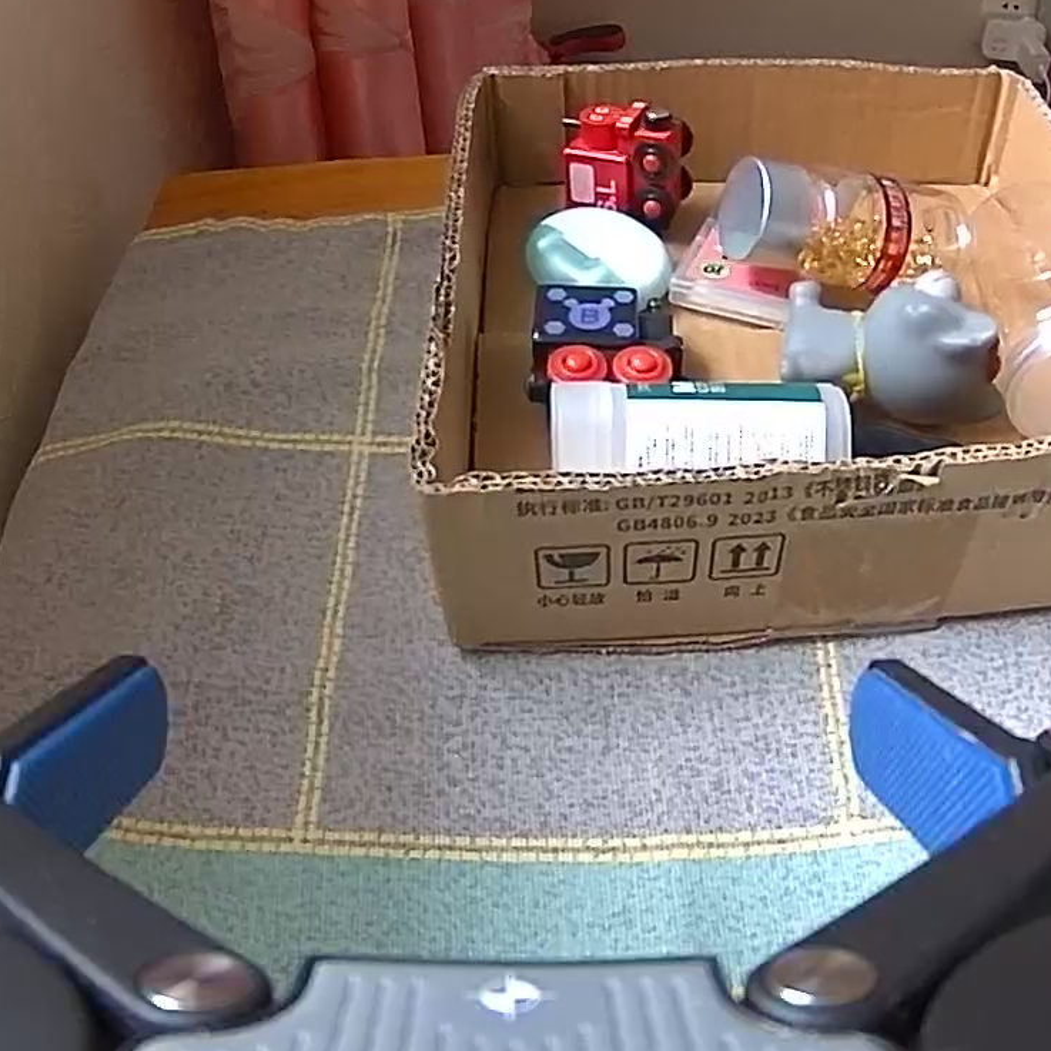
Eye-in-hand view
farther from camera (the cardboard box near (737, 555) vs the red toy train near (628, 150)) = The red toy train
width of the white bottle near (603, 427) = 0.9 inches
the white bottle near (603, 427) distance to camera = 11.2 inches
length (the white bottle near (603, 427)) = 3.2 inches
